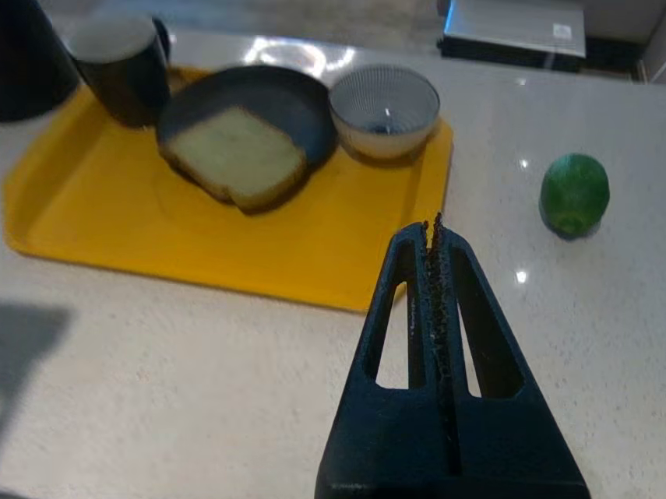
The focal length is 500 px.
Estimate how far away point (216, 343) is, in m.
0.433
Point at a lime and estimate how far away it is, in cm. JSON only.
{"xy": [573, 194], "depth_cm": 47.2}
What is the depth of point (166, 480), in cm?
37.0
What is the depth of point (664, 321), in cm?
45.7
